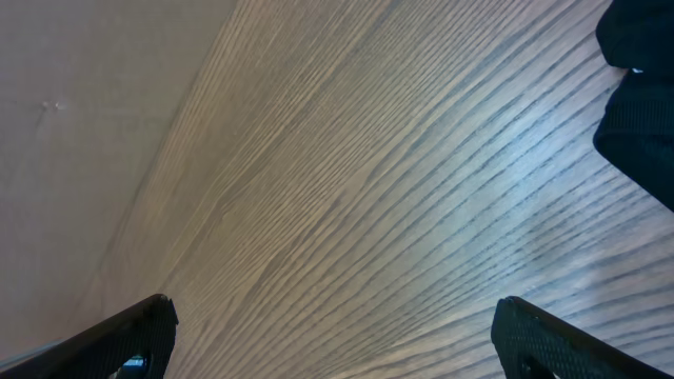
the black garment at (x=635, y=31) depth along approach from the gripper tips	103 millimetres
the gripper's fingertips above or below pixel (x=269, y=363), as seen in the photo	above
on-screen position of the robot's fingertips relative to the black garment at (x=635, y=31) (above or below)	below
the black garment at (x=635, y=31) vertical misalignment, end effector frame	up: 72 millimetres
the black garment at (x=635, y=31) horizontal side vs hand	right
